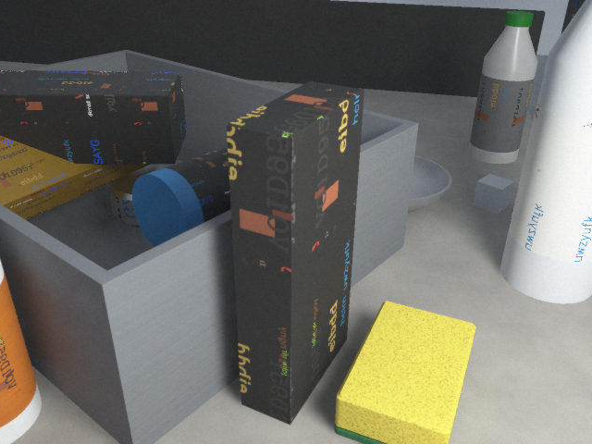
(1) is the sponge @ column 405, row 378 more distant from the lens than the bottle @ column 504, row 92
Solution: Nope.
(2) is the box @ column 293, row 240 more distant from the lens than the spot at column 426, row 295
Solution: Nope.
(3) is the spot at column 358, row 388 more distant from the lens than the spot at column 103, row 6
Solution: Nope.
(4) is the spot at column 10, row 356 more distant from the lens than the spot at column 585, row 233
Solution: Nope.
